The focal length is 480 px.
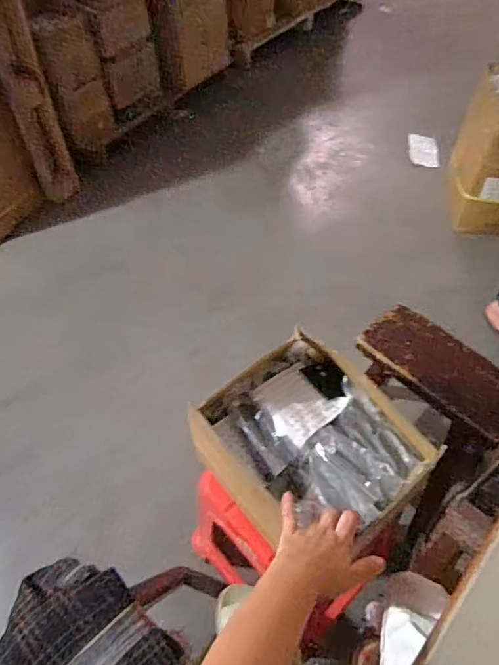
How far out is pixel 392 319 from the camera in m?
1.094

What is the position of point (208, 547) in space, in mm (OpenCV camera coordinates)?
(-100, 527, 1184)

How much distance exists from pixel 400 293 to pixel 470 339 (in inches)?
13.00

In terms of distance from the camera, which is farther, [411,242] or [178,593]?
[411,242]

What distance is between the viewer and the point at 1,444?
1637mm

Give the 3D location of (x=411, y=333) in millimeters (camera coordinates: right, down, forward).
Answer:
(350, 2, 1047)

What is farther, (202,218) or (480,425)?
(202,218)

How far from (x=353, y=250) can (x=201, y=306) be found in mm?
734

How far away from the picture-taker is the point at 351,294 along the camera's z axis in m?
2.112

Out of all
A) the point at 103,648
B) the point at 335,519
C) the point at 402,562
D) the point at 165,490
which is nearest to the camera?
the point at 335,519

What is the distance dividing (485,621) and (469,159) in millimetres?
1955

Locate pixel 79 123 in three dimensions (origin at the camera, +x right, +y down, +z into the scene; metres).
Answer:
(-0.889, -1.091, 2.531)

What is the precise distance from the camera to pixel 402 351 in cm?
103.6

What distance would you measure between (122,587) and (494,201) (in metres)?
1.877

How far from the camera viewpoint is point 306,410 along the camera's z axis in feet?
2.651

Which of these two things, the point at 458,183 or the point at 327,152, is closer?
the point at 458,183

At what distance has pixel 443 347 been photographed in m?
1.025

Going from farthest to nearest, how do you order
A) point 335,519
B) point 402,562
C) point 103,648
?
1. point 402,562
2. point 103,648
3. point 335,519

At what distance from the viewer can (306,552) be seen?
1.785 feet

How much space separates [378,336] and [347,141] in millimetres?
1805

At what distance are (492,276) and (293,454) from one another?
154.9cm

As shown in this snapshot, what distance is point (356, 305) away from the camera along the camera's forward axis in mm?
2081

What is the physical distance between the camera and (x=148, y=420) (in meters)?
1.800
